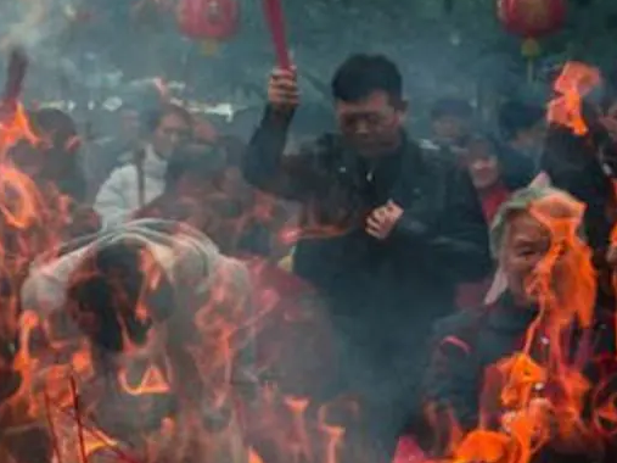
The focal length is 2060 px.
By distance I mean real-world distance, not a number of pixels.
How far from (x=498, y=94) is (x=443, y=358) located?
5.15 m

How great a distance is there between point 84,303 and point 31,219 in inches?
65.3

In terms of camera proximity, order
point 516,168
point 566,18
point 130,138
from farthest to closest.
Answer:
point 566,18 > point 130,138 > point 516,168

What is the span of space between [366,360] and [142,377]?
1.15m

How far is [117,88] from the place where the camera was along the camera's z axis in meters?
10.3

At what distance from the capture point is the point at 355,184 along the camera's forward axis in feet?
15.8

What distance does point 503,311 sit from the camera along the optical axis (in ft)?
13.4

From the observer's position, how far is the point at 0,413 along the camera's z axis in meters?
4.17

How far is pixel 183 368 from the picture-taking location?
3.79 metres

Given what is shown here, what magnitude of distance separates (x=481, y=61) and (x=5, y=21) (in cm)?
244

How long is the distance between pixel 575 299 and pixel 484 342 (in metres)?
0.22

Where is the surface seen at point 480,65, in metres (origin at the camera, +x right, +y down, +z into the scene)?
(0.85, -0.82, 10.13)

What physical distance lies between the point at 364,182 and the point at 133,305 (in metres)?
1.17

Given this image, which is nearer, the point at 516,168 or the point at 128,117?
the point at 516,168

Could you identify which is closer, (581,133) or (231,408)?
(231,408)

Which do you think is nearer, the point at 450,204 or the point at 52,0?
the point at 450,204

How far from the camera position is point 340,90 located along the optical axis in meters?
4.73

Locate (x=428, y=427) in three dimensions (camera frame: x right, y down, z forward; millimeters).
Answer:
(233, 378, 3979)

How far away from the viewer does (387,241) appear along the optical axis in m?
4.77

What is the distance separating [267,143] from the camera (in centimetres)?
481

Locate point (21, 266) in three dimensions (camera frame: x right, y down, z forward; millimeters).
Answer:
(-671, 81, 4841)

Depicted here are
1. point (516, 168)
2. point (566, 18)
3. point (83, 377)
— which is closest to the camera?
point (83, 377)

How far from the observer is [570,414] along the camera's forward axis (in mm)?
3875
